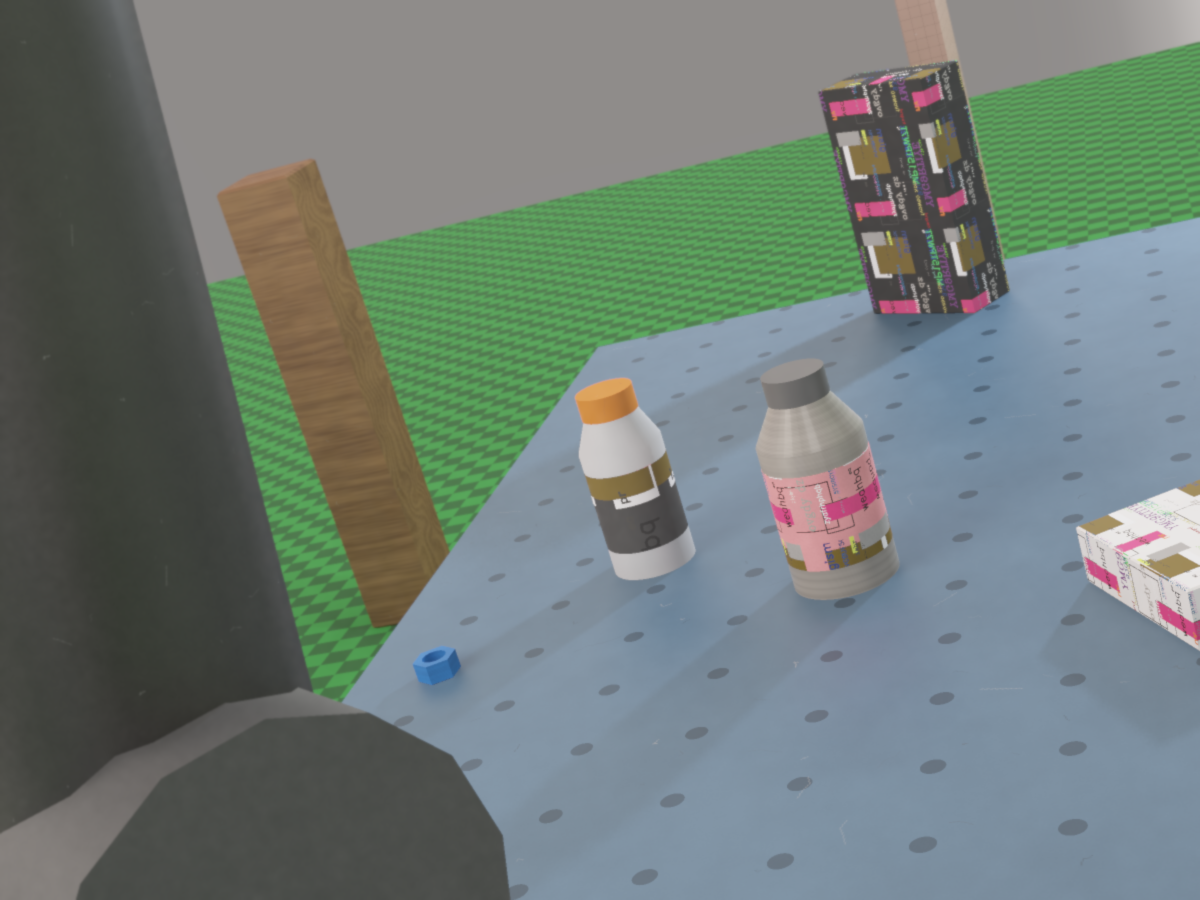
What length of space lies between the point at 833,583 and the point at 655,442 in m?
0.13

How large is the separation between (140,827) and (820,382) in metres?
0.53

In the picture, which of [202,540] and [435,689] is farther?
[435,689]

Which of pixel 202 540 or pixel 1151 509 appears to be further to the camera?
pixel 1151 509

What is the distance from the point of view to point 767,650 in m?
0.83

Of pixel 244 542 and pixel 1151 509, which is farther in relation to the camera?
pixel 1151 509

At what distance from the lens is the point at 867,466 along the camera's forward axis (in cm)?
84.7

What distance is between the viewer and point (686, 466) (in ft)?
3.58

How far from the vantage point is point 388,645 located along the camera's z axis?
962 mm

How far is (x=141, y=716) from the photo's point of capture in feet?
1.21

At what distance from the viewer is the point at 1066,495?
2.922ft

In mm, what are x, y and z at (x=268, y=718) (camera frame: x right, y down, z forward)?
(-66, 54, 366)

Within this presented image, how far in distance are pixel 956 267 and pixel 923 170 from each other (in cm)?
6.7

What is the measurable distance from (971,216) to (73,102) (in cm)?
91.9

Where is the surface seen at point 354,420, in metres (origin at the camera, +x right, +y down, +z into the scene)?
(-0.349, -0.042, 2.609)

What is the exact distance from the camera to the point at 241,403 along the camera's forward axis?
170.77 inches

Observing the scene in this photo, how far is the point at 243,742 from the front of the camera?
0.36m
